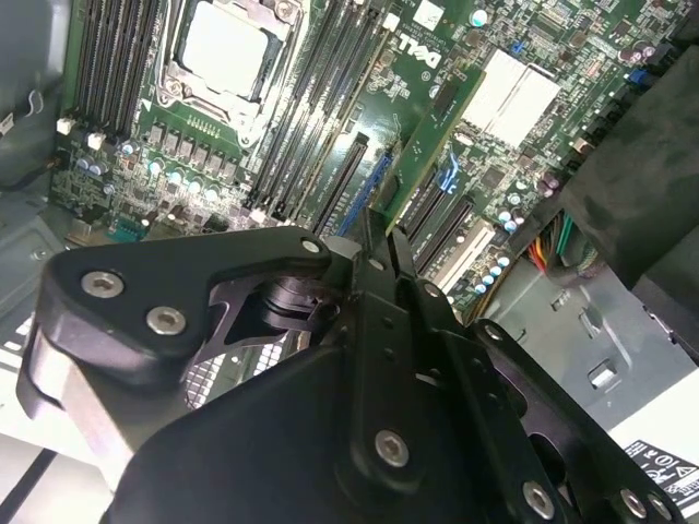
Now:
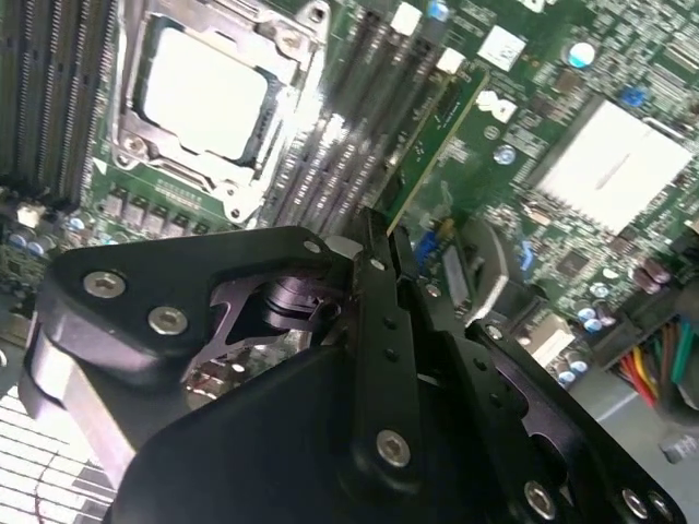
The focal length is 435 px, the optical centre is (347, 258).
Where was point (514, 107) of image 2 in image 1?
[440, 57]
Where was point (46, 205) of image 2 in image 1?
[107, 133]
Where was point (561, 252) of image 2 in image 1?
[484, 168]
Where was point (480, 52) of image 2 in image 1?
[414, 18]
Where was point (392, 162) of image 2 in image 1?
[357, 98]
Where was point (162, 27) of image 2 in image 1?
[196, 1]
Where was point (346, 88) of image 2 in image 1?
[323, 44]
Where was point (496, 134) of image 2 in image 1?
[429, 77]
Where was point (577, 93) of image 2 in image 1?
[482, 46]
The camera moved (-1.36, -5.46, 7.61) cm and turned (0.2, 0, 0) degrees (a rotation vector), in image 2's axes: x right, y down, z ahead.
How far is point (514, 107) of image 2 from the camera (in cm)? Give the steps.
In image 1: (440, 57)
Lens distortion: small
Corrected for the turn = (440, 57) rotated by (-0.2, 0, 0) degrees = (440, 59)
Parallax in x = 440 − 514 = -74 px
Pixels from centre = 440 − 347 = 93 px
Depth = (focal length × move right − pixels from centre × move ahead) ÷ parallax = (435 × (-1.36) − 93 × 7.61) ÷ (-74) = (-591.6 − 707.73) ÷ (-74) = -1299.33 ÷ (-74) = 17.6 cm
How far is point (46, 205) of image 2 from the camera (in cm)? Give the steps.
In image 1: (107, 133)
Lens distortion: small
Corrected for the turn = (107, 133) rotated by (-0.2, 0, 0) degrees = (107, 135)
Parallax in y = 135 − 205 = -70 px
Pixels from centre = 135 − 258 = -123 px
Depth = (focal length × move down − pixels from centre × move ahead) ÷ parallax = (435 × (-5.46) − (-123) × 7.61) ÷ (-70) = (-2375.1 − (-936.03)) ÷ (-70) = -1439.07 ÷ (-70) = 20.6 cm
